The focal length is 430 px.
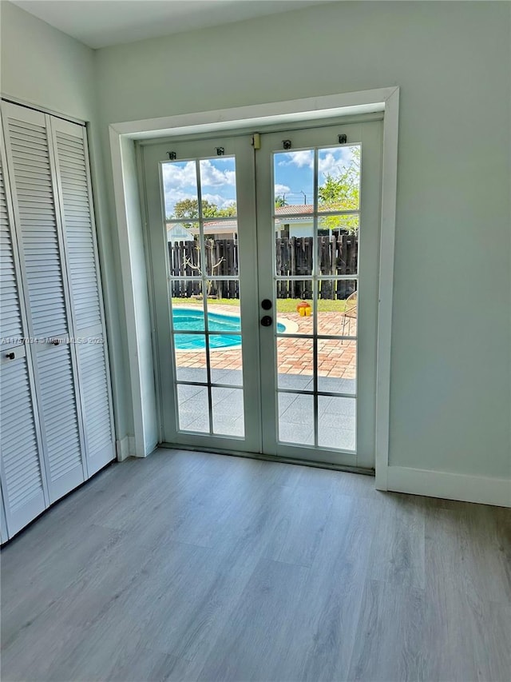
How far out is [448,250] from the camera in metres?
2.15

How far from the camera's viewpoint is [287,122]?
2.40m

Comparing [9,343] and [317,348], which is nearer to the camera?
[9,343]

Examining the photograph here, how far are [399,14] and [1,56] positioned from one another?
1.85 meters

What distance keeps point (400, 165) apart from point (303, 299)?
0.88 meters

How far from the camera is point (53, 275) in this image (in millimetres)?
2318

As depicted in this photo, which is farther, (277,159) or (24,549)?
(277,159)

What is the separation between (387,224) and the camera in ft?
7.22

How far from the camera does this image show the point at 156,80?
2443 millimetres

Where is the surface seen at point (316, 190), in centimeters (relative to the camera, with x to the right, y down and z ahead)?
(35, -85, 243)

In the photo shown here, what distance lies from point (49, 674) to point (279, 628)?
31.3 inches

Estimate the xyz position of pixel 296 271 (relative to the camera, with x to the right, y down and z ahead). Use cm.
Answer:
(24, -41, 256)

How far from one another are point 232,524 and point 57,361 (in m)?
1.29

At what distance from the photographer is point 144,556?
6.52ft

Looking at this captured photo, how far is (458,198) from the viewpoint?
2.09 meters

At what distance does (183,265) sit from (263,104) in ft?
3.46

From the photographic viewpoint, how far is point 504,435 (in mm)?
2223

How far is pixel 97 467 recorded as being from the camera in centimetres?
272

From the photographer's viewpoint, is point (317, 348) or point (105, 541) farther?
point (317, 348)

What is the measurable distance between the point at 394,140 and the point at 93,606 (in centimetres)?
248

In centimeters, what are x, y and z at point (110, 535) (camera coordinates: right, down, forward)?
(-72, 97, 215)
